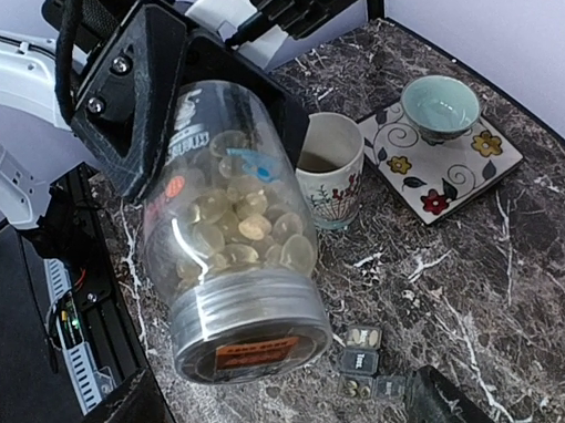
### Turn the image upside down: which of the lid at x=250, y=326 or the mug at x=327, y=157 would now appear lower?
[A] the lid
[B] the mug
[B]

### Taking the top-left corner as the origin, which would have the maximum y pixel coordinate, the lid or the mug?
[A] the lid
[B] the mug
[A]

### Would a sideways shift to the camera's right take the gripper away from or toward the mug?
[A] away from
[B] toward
[B]

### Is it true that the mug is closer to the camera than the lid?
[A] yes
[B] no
[B]

